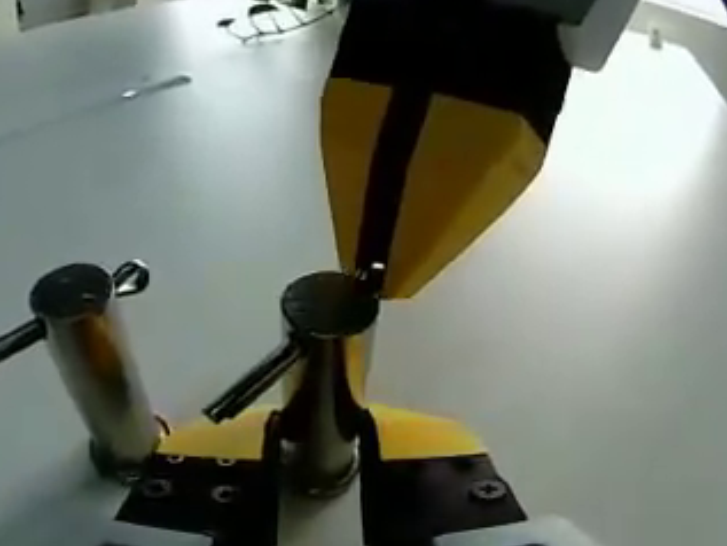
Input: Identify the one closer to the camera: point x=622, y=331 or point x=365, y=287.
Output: point x=365, y=287
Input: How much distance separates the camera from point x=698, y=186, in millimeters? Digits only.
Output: 333
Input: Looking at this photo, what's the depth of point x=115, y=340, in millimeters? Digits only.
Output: 94
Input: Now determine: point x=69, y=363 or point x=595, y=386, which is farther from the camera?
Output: point x=595, y=386
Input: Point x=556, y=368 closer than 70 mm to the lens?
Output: no
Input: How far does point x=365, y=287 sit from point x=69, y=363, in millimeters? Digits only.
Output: 66
